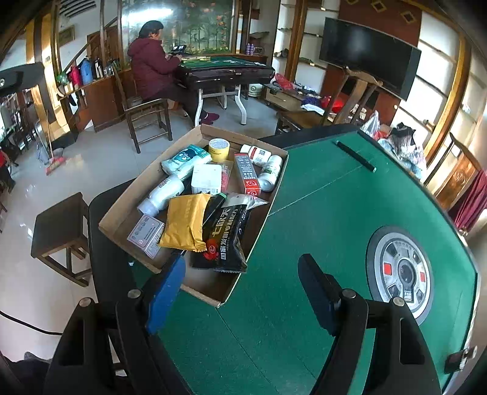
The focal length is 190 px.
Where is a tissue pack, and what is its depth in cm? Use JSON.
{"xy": [186, 159], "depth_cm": 30.1}
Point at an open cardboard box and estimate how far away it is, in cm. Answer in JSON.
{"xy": [120, 213], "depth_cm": 24.6}
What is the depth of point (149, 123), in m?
1.881
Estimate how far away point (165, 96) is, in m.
1.382
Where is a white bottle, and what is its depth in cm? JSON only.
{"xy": [163, 194], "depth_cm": 25.8}
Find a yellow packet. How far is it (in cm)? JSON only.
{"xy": [186, 225], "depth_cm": 21.6}
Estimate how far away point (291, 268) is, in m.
0.253
